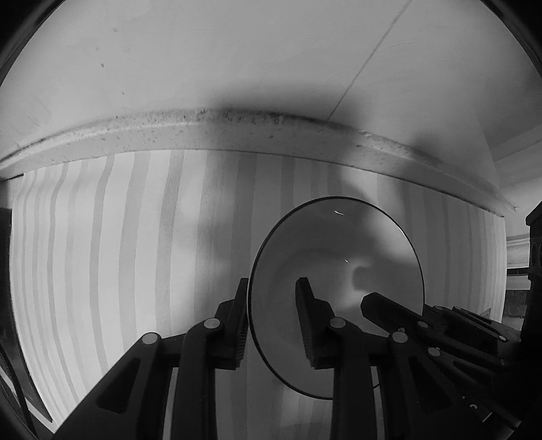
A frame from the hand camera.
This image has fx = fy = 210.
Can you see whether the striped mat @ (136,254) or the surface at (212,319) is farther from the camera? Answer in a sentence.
The striped mat @ (136,254) is the farther one.

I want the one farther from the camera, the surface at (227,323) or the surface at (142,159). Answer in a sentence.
It's the surface at (142,159).

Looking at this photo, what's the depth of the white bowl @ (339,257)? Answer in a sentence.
The depth is 14.2 cm.

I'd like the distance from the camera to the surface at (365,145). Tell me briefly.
Maybe 15.0 cm.

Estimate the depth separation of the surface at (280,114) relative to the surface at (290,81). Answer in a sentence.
My estimate is 3.2 cm.

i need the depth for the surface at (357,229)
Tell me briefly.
About 13.0 cm.

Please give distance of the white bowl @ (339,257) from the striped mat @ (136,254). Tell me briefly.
Roughly 16.2 cm in a straight line.

